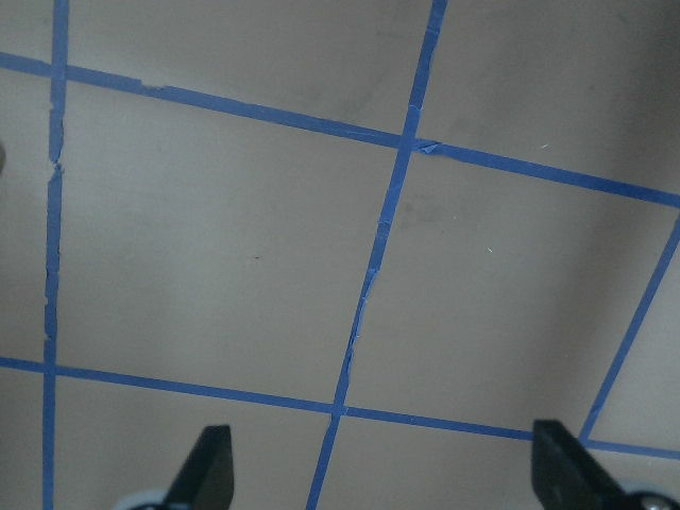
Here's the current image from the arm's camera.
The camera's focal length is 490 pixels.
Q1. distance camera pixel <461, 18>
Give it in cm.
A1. Roughly 33 centimetres from the viewpoint.

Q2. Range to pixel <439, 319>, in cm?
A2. Roughly 41 centimetres from the viewpoint.

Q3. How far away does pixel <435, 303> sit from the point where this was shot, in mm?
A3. Pixel <435, 303> sits about 406 millimetres away.

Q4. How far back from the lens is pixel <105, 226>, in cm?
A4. Looks like 37 centimetres.

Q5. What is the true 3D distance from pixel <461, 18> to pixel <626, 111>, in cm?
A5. Roughly 14 centimetres in a straight line.

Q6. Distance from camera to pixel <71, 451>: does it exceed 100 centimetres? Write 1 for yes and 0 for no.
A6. 0

